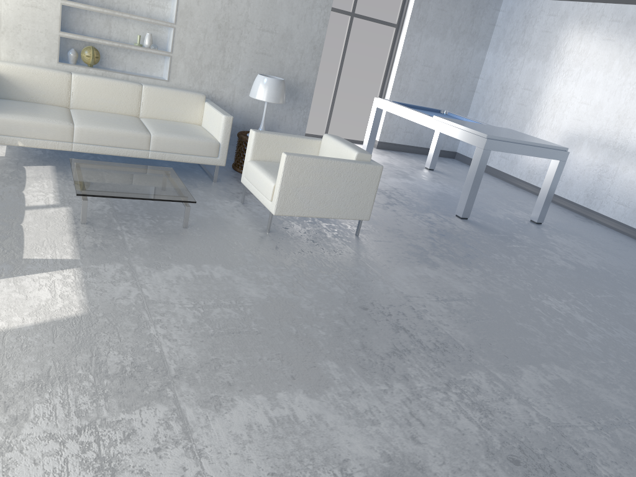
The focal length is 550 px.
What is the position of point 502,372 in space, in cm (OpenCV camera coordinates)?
(94, 68, 280)

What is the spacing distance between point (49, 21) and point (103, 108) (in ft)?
2.58

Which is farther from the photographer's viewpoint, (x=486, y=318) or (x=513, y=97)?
(x=513, y=97)

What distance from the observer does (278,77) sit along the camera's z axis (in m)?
5.26

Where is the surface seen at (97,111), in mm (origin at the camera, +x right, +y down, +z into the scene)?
(-1890, -1087, 4715)

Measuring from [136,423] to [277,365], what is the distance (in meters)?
0.69

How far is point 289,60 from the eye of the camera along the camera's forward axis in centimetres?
553

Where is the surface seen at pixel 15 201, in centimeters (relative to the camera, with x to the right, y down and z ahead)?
(-191, -23, 348)

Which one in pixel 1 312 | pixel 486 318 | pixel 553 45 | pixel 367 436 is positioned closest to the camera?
pixel 367 436

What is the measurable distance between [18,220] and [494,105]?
702 centimetres

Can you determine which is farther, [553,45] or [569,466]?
[553,45]

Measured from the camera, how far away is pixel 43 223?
3261 millimetres

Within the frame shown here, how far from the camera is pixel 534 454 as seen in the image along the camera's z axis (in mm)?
2227

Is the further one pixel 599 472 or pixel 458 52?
pixel 458 52

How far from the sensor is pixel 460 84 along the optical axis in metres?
8.54

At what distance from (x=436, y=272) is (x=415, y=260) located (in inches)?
8.2

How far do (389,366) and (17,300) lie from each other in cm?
172

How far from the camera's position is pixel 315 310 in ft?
9.77

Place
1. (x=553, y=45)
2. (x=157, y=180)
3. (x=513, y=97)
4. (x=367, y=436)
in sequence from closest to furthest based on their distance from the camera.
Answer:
1. (x=367, y=436)
2. (x=157, y=180)
3. (x=553, y=45)
4. (x=513, y=97)

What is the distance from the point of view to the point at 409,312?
322 cm

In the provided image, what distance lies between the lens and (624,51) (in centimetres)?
655

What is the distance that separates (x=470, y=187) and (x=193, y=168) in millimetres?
2661

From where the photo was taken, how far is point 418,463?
2027 mm
